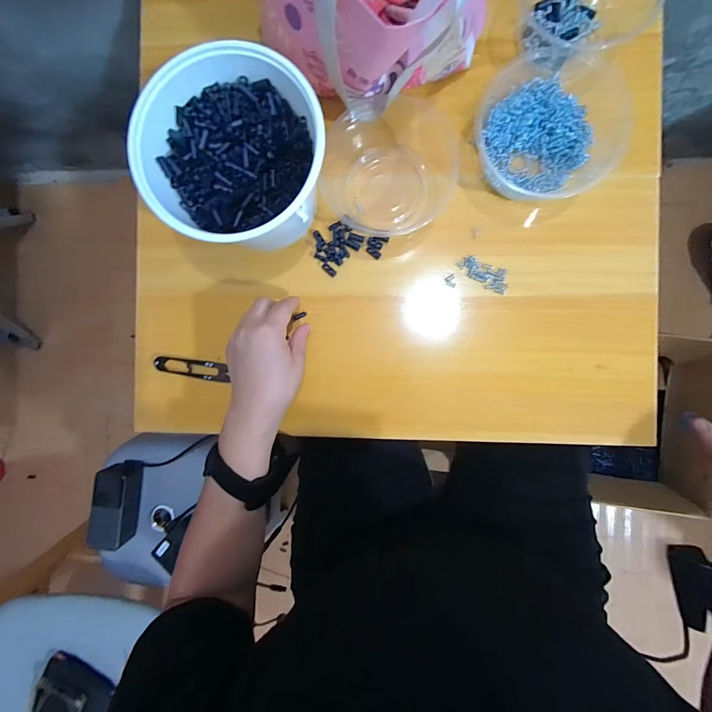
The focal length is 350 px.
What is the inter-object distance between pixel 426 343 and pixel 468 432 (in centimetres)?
13.2

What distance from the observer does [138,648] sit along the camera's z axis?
30.1 cm

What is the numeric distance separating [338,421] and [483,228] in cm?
29.9

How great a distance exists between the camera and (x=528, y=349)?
17.24 inches

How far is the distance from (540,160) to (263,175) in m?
0.299

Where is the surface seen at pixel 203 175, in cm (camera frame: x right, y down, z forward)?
(-15.0, -17.8, 34.7)

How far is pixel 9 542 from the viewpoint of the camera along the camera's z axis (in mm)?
898

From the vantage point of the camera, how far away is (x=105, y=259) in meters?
0.936

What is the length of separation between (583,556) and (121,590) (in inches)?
43.57

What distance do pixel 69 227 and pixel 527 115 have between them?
1054mm

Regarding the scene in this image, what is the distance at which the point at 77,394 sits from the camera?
3.093ft

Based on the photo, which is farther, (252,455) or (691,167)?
(691,167)

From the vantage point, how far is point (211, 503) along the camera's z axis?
338 mm

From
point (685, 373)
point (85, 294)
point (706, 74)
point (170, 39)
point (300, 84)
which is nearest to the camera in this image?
point (300, 84)

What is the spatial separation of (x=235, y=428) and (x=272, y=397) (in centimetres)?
4.5

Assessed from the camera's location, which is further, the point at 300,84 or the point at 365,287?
the point at 365,287

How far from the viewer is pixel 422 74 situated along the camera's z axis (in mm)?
358

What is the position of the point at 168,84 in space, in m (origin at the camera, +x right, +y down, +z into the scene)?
(-0.163, -0.236, 0.306)

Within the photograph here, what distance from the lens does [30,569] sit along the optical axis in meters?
0.664

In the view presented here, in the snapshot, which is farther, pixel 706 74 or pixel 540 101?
pixel 706 74

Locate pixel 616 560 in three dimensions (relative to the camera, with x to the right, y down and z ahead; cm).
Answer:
(65.0, 51.1, 87.4)

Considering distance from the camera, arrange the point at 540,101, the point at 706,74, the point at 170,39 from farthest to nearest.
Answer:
1. the point at 706,74
2. the point at 170,39
3. the point at 540,101

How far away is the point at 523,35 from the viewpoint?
0.390m
